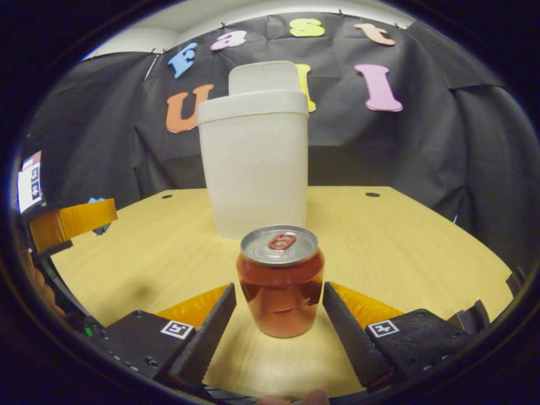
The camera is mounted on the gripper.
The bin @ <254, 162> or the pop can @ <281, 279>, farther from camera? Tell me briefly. The bin, it's more distant.
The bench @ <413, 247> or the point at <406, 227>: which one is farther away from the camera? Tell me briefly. That's the point at <406, 227>.
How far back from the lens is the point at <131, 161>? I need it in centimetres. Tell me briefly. It's about 88.2 cm away.
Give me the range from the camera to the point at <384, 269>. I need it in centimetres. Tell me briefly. It's about 20.9 cm away.
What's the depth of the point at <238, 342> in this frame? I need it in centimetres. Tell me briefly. The camera is 12.7 cm from the point at <238, 342>.
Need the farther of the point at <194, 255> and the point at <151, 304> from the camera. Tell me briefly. I'd go with the point at <194, 255>.
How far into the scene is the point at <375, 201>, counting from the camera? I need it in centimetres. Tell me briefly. Roughly 50.6 cm from the viewpoint.
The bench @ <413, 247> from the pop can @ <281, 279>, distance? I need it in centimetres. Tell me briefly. About 29.0 cm, straight-line.
